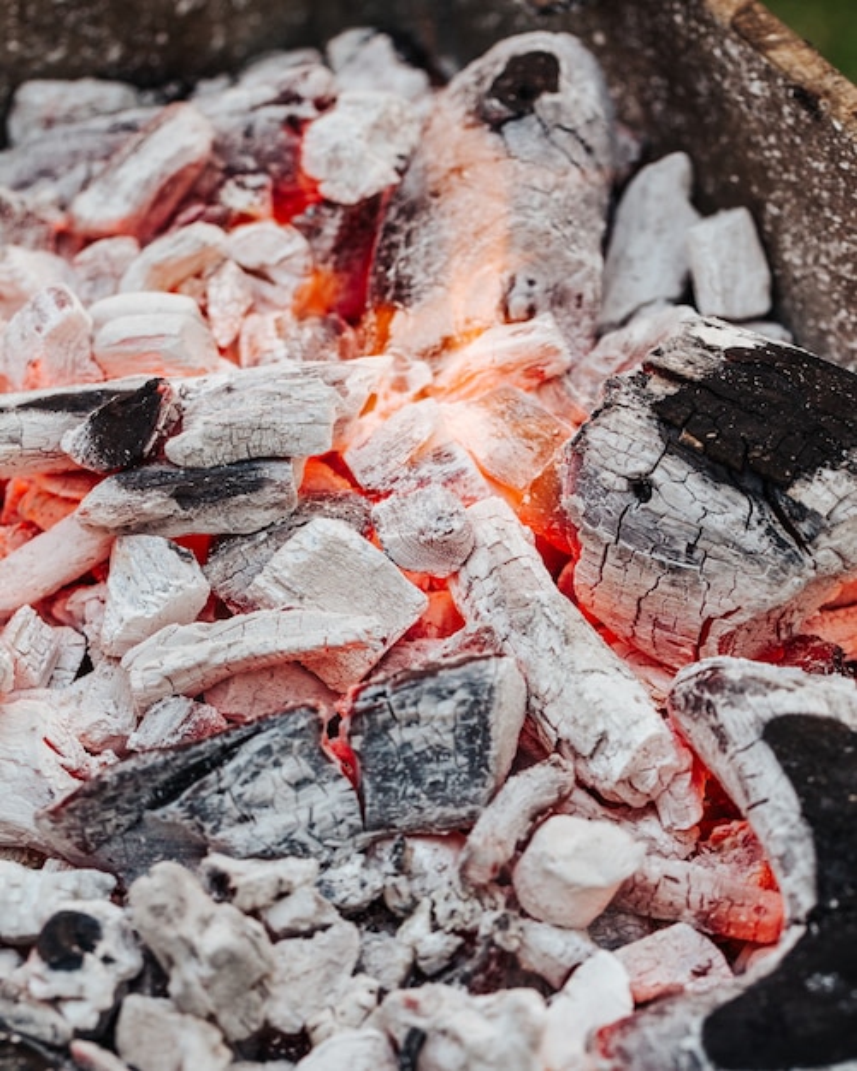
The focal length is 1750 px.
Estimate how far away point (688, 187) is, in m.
0.68
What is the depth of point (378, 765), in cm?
47.9
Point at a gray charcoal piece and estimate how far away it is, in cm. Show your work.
Pixel: (214, 801)
Opposite edges: (43, 825), (348, 784)
Span in pixels = sqrt((348 - 43)^2 + (825 - 784)^2) = 308 px
True span ≈ 8.3 cm
Distance from the camera = focal length * true span / span in pixels = 1750 * 8.3 / 308 = 47.2 cm
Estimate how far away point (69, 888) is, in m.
0.47
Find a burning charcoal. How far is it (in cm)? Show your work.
Pixel: (503, 201)
Opposite edges: (438, 351), (568, 36)
Span in pixels = sqrt((568 - 438)^2 + (351 - 36)^2) = 341 px
True span ≈ 12.2 cm
Distance from the camera = focal length * true span / span in pixels = 1750 * 12.2 / 341 = 62.6 cm
